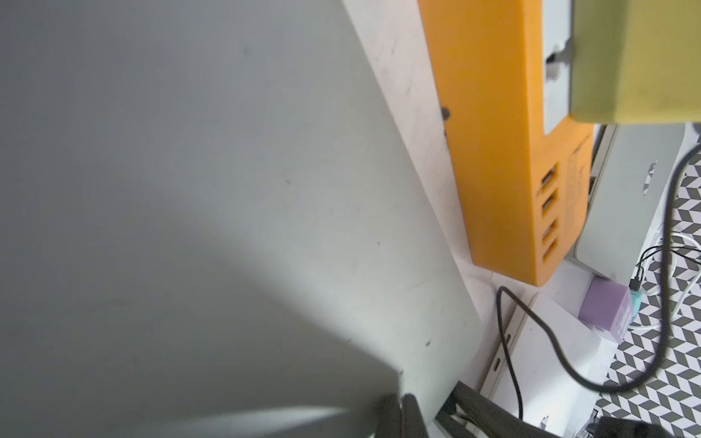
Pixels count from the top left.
pixel (493, 331) z distance from camera - 163 mm
pixel (541, 262) vs pixel (345, 70) nearer - pixel (345, 70)
pixel (546, 279) depth (from camera) - 111 mm
